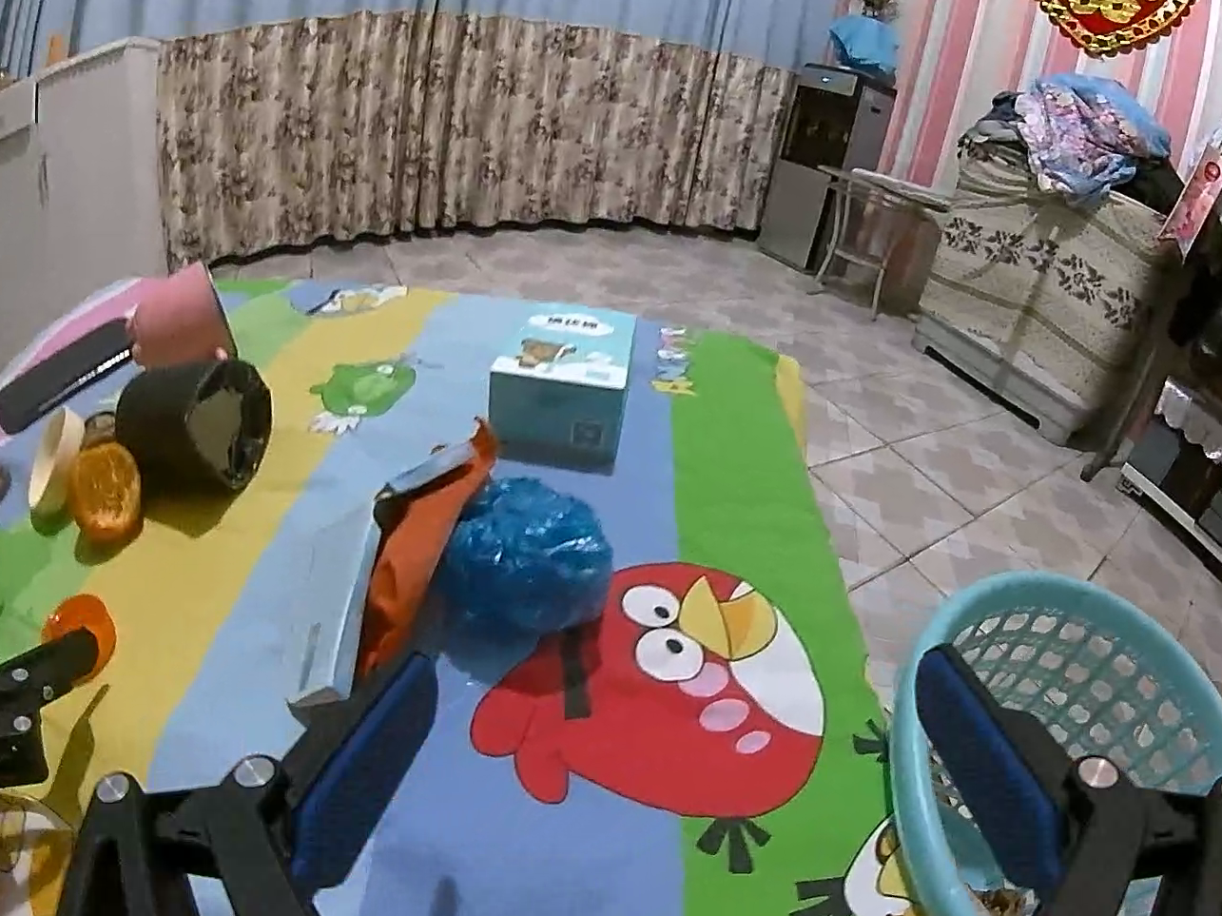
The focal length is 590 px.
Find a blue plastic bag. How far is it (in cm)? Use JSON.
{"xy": [526, 559], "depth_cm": 18.8}
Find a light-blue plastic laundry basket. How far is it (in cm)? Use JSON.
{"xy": [1059, 650], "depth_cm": 28.6}
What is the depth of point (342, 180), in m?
1.763
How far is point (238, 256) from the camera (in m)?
1.745
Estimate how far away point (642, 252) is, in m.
2.373
